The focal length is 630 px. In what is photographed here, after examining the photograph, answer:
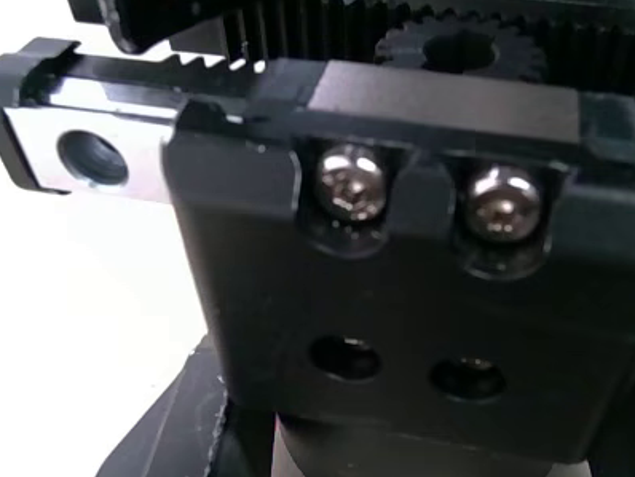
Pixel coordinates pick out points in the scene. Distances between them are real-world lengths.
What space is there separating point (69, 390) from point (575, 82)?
0.089 metres

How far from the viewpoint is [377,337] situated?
5.1cm

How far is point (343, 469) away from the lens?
76 millimetres

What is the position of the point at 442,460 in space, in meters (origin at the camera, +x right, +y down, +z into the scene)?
(0.014, 0.025, 0.069)

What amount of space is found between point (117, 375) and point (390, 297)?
0.235 feet

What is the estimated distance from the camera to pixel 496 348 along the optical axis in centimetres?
5.0

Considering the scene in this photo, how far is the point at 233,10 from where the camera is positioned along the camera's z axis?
0.210 feet

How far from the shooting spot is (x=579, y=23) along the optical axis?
62 mm

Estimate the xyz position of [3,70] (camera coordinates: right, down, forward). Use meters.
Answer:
(-0.028, -0.015, 0.060)

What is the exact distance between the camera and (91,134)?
0.196 feet

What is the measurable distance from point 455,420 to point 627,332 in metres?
0.017

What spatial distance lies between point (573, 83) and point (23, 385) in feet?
0.311

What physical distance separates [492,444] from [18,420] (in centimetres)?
7.9

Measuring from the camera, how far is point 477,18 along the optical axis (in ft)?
0.204

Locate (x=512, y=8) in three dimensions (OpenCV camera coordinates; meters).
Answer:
(0.020, -0.023, 0.064)

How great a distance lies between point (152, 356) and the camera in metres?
0.109

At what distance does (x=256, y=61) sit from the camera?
70 mm

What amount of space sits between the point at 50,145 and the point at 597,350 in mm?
51
